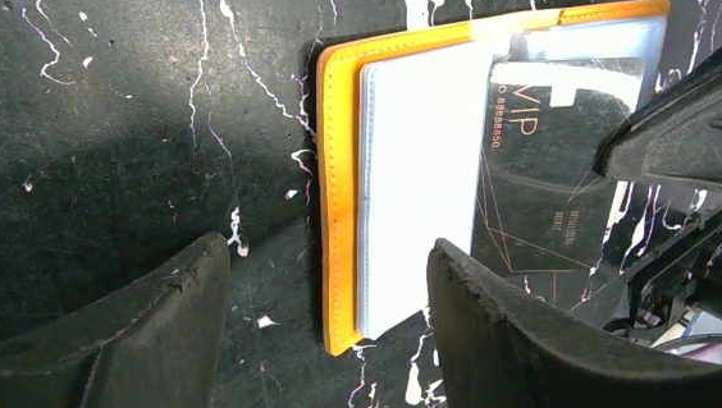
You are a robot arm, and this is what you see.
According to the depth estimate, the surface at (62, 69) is 109 mm from the camera.
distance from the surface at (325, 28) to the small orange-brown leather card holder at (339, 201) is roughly 50 mm
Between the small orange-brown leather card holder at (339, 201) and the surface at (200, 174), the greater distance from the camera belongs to the small orange-brown leather card holder at (339, 201).
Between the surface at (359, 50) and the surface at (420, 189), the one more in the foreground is the surface at (359, 50).
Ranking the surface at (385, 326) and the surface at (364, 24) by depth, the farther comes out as the surface at (385, 326).
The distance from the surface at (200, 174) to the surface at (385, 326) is 90 mm.
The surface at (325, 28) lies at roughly 144 mm from the camera.
